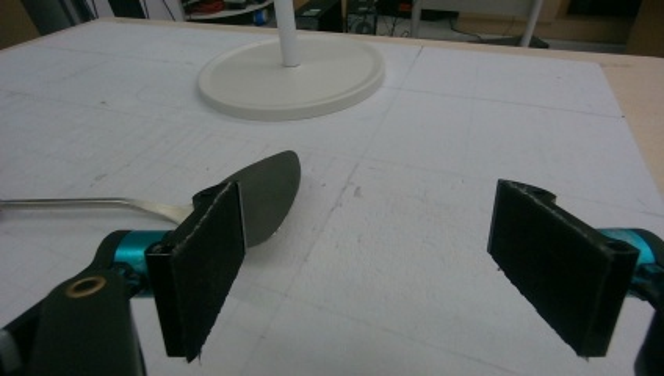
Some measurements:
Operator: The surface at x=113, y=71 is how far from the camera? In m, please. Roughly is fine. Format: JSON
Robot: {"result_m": 0.43}
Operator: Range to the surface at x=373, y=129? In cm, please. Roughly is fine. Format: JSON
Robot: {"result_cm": 29}
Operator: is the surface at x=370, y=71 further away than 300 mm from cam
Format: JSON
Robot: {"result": true}
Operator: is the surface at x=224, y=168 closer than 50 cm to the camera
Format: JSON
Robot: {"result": true}
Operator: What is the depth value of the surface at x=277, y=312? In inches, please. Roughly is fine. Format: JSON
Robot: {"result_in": 7}
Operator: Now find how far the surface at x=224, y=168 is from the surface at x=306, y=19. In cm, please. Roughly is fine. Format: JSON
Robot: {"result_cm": 160}
